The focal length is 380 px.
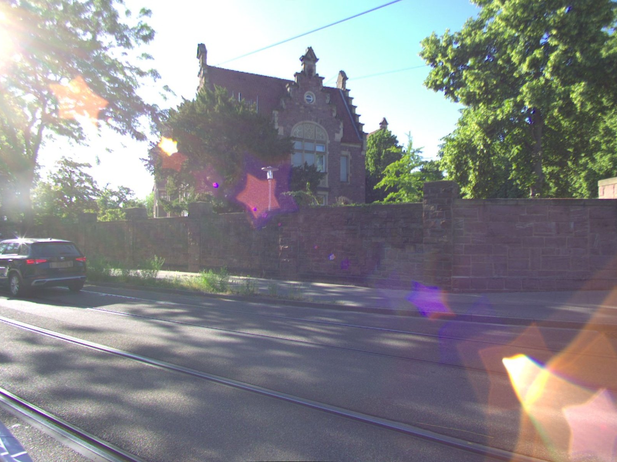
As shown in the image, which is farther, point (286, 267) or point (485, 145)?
point (485, 145)

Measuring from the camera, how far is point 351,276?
11311mm

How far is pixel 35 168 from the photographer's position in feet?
54.2

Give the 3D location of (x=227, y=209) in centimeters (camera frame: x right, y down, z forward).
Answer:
(-482, -124, 2272)

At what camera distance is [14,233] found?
2617cm

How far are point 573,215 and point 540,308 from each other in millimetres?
3355

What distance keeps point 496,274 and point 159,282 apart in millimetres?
9607

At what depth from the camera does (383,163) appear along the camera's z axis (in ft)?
216

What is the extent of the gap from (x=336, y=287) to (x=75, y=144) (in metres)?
17.0

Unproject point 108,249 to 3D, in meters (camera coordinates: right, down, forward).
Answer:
(-10.21, 0.93, 19.17)

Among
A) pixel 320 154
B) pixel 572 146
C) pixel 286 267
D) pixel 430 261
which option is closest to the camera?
pixel 430 261

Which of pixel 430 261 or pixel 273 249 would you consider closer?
pixel 430 261

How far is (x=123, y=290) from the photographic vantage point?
38.5 feet

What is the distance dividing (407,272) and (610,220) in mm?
4955

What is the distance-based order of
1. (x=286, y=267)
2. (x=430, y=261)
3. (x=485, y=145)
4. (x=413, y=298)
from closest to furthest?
(x=413, y=298)
(x=430, y=261)
(x=286, y=267)
(x=485, y=145)

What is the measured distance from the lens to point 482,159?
1856cm

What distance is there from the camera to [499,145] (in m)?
20.4

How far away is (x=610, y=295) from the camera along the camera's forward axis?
8901 mm

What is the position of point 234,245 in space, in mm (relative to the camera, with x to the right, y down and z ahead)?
(-2746, 521, 14070)

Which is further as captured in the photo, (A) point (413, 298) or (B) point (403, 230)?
(B) point (403, 230)

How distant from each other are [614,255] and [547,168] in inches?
437

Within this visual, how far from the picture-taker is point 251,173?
18933mm

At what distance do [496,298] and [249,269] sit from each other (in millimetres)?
7917
